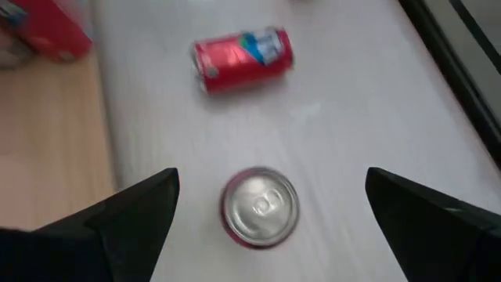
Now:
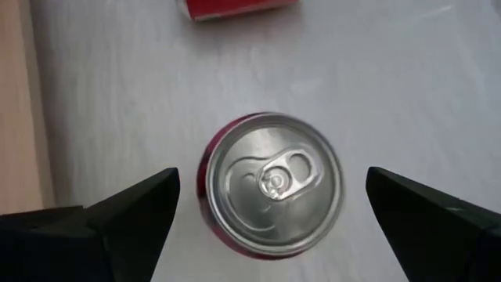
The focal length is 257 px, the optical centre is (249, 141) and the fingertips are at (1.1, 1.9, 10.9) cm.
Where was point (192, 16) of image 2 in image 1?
[209, 92]
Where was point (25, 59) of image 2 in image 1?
[104, 130]
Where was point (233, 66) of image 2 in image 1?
[238, 119]
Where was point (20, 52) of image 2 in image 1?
[101, 126]
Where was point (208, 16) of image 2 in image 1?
[219, 92]
